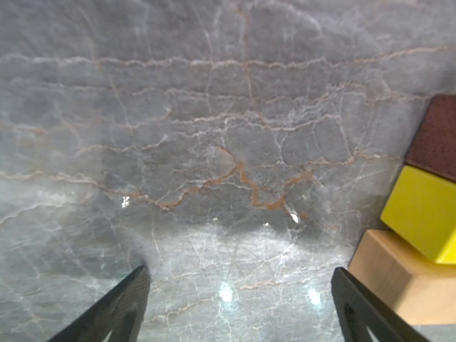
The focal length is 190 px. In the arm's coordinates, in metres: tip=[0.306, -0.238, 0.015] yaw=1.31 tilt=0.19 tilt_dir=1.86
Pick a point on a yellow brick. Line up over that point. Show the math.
Yellow brick: at (448, 219)
Where the gripper would land: (236, 270)
Gap right in the image ≈ 0.078 m
Gap up in the image ≈ 0.037 m
Image right, in the arm's axes = (cos(yaw), sin(yaw)) = (cos(1.31), sin(1.31)) = (0.258, 0.966)
Image up, in the arm's axes = (-sin(yaw), cos(yaw)) = (-0.966, 0.258)
Move = gap right × image right + gap up × image up = 0.078 × (0.258, 0.966) + 0.037 × (-0.966, 0.258) = (-0.016, 0.085) m
Target = tip + move = (0.306, -0.238) + (-0.016, 0.085) = (0.290, -0.153) m
Distance to move = √((-0.016)² + 0.085²) = 0.086 m
Lined up before moving (within 0.02 m)? 0.086 ≥ 0.02, so no
